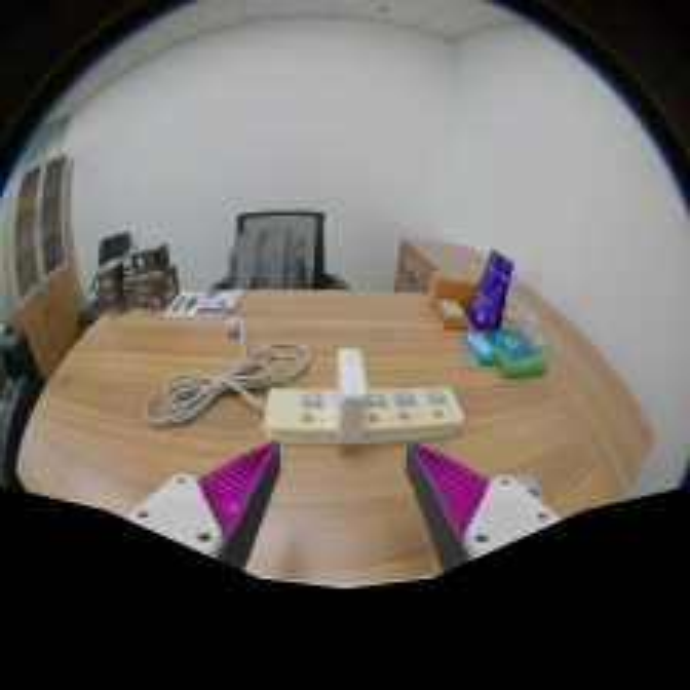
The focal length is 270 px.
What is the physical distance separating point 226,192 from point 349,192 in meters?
0.778

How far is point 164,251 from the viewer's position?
532mm

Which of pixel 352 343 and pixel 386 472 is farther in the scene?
pixel 352 343

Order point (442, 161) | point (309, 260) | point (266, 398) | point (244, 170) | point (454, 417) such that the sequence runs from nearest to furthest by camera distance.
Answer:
point (454, 417), point (266, 398), point (309, 260), point (244, 170), point (442, 161)

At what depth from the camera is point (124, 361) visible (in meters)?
0.403

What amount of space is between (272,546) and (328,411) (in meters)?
0.184

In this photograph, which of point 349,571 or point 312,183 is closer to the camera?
point 349,571

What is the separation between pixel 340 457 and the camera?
0.314 meters

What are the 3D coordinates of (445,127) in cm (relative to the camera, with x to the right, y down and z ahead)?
(67.1, -145.7, 126.2)

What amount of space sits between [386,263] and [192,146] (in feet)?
5.170

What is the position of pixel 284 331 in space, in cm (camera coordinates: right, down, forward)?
(-12.4, -2.7, 54.2)

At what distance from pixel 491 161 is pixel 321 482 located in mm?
1624

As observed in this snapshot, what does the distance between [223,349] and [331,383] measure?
0.715ft

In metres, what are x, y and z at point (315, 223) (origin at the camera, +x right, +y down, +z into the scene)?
(-0.134, -0.546, 1.130)

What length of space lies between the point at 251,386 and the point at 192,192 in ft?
5.283

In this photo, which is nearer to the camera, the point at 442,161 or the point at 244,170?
the point at 244,170

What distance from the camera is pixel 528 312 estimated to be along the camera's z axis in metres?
0.719

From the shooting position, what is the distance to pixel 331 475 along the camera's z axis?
0.952ft

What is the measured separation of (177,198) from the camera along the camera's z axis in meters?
1.295

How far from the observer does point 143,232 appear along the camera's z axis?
1.348m

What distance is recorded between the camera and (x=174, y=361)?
0.426 meters

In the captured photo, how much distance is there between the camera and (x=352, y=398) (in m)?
0.258

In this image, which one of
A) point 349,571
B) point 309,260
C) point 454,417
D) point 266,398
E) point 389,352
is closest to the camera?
point 349,571
